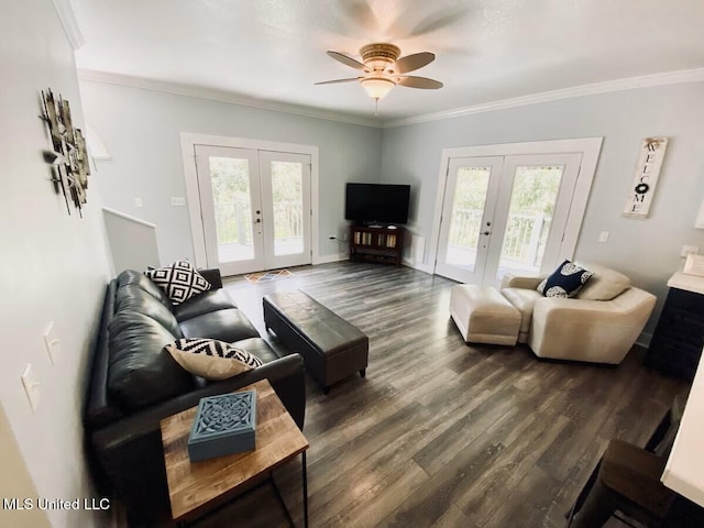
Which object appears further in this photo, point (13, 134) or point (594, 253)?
point (594, 253)

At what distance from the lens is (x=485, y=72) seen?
2.78 meters

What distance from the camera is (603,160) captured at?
304 centimetres

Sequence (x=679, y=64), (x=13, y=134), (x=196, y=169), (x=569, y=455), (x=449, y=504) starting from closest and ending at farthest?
(x=13, y=134), (x=449, y=504), (x=569, y=455), (x=679, y=64), (x=196, y=169)

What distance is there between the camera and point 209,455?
3.29 ft

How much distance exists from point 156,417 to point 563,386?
2.80 meters

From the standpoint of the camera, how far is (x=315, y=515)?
1397mm

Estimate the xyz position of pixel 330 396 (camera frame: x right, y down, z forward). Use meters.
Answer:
(-0.16, 0.99, 2.15)

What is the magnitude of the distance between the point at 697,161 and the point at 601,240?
94 cm

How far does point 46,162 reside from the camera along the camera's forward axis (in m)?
1.28

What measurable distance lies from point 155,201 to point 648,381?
5.57 m

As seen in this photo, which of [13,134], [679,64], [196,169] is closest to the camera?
[13,134]

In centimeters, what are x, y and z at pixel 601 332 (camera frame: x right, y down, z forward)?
(213, 59, 247)

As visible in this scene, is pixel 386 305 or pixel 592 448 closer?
pixel 592 448

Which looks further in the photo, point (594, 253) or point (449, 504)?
point (594, 253)

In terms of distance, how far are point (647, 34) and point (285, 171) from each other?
4.14 meters

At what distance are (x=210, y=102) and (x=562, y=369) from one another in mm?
5060

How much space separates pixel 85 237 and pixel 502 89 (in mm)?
4136

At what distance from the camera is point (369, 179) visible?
5.69 m

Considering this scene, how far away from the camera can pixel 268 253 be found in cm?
489

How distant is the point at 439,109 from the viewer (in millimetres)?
4305

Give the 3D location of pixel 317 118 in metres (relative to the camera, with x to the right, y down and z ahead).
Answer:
(-0.57, -2.42, 4.78)

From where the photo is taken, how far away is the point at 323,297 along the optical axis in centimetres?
393
